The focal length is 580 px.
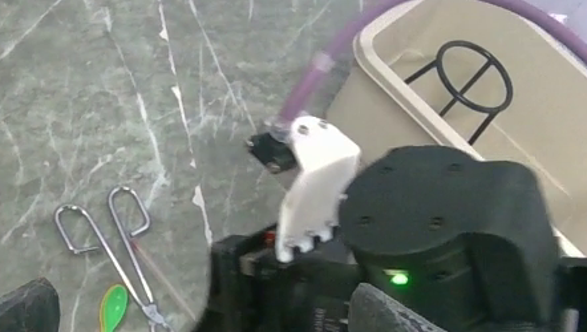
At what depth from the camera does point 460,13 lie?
2.093 ft

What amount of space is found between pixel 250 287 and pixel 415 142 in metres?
0.260

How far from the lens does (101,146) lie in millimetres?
510

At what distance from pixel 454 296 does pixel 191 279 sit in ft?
1.023

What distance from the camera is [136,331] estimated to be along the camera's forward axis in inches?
17.21

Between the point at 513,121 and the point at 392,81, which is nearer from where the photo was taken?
the point at 392,81

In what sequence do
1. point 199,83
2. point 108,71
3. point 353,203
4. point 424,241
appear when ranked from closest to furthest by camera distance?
1. point 424,241
2. point 353,203
3. point 108,71
4. point 199,83

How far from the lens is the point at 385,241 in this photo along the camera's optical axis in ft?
0.674

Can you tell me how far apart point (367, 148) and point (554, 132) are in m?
0.224

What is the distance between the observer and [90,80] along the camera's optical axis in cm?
54.2

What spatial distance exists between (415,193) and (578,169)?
49.9 cm

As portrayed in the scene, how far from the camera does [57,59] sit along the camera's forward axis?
540 millimetres

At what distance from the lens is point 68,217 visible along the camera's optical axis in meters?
0.463

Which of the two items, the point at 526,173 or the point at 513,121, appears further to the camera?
the point at 513,121

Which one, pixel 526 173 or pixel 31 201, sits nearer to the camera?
pixel 526 173

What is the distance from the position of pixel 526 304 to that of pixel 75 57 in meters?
0.476

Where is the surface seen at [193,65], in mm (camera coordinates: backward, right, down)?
(-602, -106, -104)

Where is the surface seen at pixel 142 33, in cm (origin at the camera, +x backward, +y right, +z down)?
(-59.7, -15.8, -13.7)

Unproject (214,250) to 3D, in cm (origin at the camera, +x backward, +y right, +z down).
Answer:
(-29.2, -4.1, 4.4)

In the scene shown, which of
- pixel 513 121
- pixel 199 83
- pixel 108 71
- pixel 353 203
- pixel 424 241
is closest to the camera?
pixel 424 241

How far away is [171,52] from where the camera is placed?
0.600 metres

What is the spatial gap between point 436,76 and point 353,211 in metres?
0.502

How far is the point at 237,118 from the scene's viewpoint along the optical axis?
589mm
